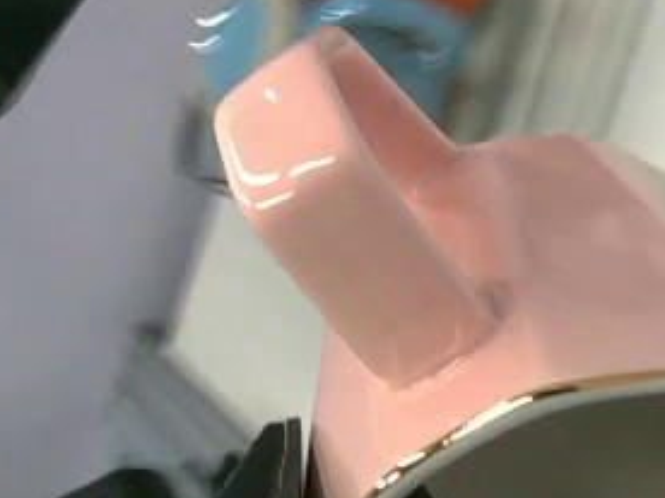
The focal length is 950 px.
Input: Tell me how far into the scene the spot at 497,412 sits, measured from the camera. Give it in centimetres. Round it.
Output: 10 centimetres
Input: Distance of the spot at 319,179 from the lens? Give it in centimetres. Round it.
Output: 9 centimetres
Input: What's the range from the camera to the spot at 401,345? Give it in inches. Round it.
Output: 4 inches
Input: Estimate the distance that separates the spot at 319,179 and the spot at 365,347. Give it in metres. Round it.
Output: 0.02 metres
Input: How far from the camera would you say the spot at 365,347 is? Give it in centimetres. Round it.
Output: 10 centimetres
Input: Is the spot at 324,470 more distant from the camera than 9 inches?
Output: no
